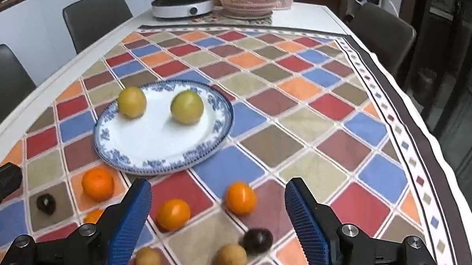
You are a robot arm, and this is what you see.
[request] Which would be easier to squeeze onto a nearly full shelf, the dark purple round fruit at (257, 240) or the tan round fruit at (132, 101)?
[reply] the dark purple round fruit
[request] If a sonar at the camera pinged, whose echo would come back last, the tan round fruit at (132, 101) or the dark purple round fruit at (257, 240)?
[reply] the tan round fruit
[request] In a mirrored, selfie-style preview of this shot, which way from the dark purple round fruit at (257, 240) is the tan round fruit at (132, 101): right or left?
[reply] right
